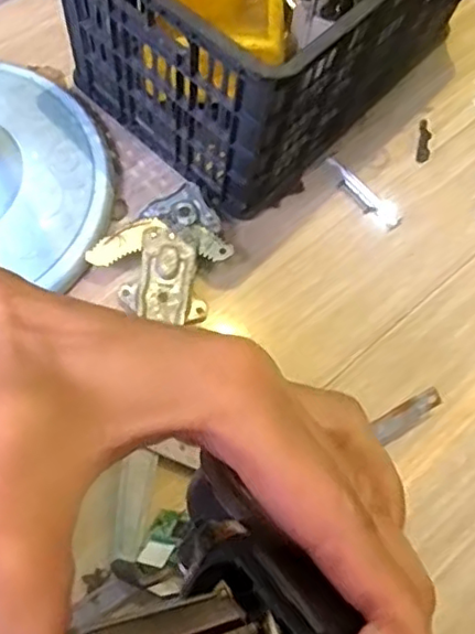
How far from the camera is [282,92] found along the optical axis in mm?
614

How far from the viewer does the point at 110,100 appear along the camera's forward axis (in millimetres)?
848

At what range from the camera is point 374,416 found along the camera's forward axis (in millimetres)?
745

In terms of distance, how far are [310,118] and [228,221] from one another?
0.164 metres

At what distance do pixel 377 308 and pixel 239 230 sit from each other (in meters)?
0.193

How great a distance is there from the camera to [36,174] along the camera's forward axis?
0.780 meters

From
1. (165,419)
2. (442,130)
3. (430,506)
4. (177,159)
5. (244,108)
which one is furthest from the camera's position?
(442,130)

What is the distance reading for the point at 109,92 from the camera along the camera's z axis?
0.836 metres

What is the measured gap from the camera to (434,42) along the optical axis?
3.133 feet

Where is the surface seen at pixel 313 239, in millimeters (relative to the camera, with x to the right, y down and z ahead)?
(94, -98, 829)

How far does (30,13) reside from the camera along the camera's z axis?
3.025 feet

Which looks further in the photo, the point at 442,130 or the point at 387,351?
the point at 442,130

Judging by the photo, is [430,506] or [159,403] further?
[430,506]

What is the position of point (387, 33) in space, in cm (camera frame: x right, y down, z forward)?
(17.2, -32.8, 75.5)

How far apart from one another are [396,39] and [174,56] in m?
0.293

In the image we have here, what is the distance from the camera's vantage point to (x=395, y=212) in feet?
2.800

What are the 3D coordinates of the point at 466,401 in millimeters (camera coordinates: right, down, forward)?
(260, 95, 774)

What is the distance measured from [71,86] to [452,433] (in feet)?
2.179

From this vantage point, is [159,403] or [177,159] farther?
[177,159]

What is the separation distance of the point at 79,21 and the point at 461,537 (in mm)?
720

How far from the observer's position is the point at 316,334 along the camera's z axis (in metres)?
0.794

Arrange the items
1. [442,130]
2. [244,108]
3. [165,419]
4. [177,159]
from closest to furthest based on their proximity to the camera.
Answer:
1. [165,419]
2. [244,108]
3. [177,159]
4. [442,130]
